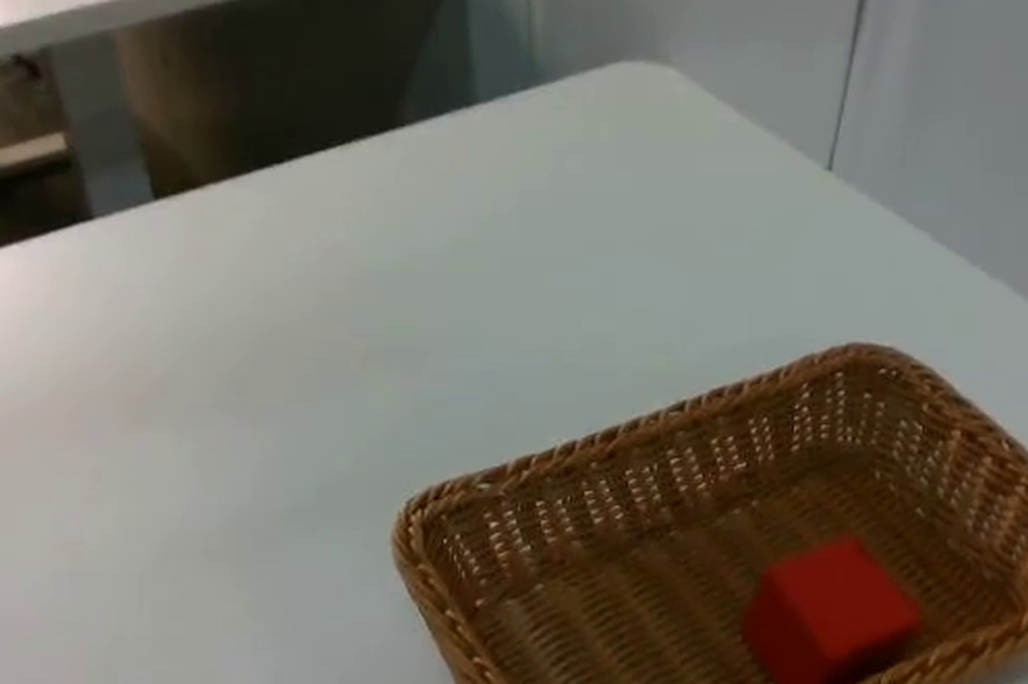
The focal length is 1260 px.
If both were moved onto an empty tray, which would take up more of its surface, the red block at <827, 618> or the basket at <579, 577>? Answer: The basket.
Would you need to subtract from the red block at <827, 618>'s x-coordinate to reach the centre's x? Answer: Yes.
